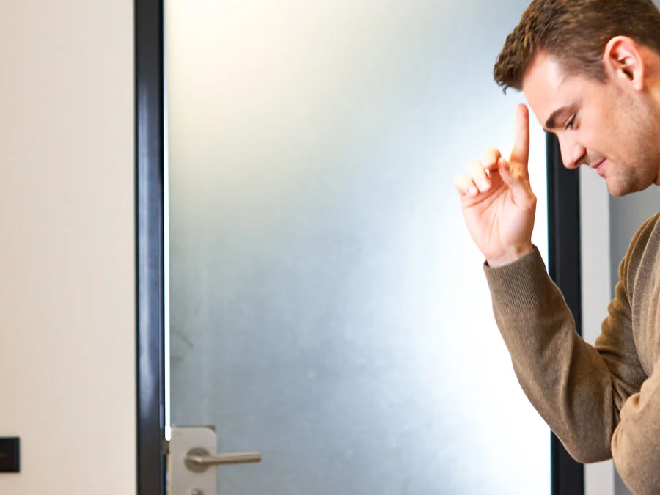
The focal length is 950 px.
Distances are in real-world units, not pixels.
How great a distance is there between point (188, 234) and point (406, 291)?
0.49 metres

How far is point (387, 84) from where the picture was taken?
6.90 feet

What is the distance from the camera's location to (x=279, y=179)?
2.07 meters

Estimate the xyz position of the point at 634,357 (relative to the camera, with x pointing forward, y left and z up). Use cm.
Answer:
(132, -43, -15)

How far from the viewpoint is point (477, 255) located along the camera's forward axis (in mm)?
2099

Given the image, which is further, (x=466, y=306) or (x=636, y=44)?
(x=466, y=306)

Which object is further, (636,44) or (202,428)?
(202,428)

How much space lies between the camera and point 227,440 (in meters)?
2.04

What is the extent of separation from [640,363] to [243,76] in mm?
1118

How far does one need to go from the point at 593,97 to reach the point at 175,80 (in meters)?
1.13

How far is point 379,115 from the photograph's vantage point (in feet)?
6.88

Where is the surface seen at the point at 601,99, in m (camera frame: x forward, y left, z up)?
(1.16, -0.33, 0.18)

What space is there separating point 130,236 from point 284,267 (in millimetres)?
333

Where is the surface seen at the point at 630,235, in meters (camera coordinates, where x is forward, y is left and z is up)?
(1.96, -0.63, 0.02)

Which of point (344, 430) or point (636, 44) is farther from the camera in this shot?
point (344, 430)

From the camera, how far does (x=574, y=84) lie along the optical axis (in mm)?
1173

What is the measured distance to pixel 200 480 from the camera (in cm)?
201

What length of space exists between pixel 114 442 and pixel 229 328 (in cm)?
34

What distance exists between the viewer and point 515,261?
127 cm

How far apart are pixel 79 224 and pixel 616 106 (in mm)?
1225

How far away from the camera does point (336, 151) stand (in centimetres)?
208
